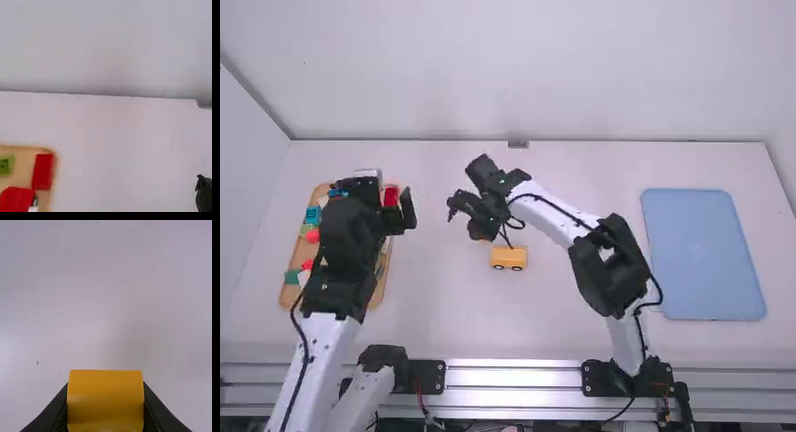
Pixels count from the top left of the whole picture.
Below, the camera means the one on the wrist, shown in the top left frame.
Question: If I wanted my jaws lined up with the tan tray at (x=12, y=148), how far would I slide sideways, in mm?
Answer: 163 mm left

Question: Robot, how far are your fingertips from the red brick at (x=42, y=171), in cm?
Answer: 32.5 cm

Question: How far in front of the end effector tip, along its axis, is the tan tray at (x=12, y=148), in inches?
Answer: 12.0 in

